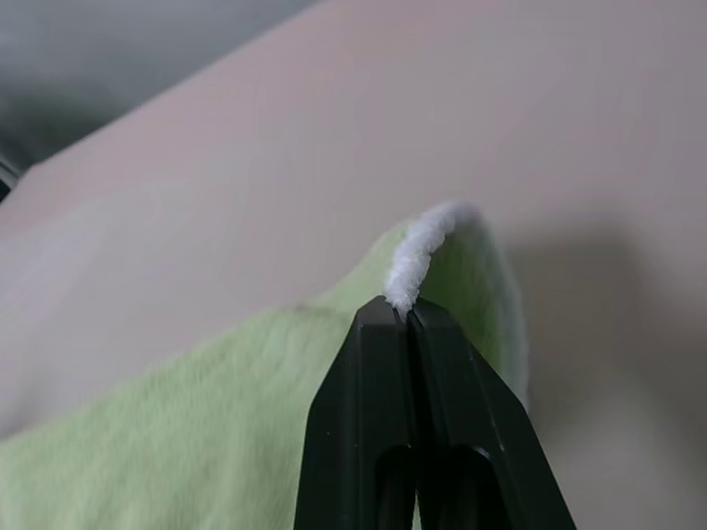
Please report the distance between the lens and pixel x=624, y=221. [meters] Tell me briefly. Relative to the camera, pixel x=624, y=221 sits at a depth of 0.153 meters.
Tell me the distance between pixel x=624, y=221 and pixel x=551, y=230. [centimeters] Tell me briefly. Taking depth into account, pixel x=624, y=221 and pixel x=551, y=230 are 2.4 centimeters apart.
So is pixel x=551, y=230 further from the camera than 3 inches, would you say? Yes
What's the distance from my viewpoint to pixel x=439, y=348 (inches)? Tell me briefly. Pixel x=439, y=348 sits 2.8 inches from the camera.
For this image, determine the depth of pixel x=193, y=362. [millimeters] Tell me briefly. Pixel x=193, y=362 appears at a camera distance of 225 millimeters.
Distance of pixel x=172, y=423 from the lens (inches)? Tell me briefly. Relative to the camera, pixel x=172, y=423 sits at a depth of 8.3 inches.
